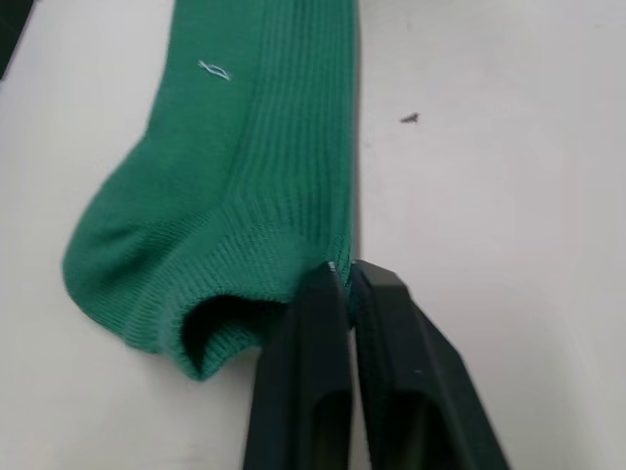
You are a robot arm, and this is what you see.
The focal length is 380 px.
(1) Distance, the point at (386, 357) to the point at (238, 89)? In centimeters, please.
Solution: Estimated: 11.1 cm.
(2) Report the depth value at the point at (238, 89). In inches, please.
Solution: 5.4 in, roughly.
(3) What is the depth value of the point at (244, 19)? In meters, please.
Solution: Its depth is about 0.153 m.
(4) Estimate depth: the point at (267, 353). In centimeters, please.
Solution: I'd say 6.8 cm.
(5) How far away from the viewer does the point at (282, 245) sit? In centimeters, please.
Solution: Roughly 9.6 cm from the viewpoint.
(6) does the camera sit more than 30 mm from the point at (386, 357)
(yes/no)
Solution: yes
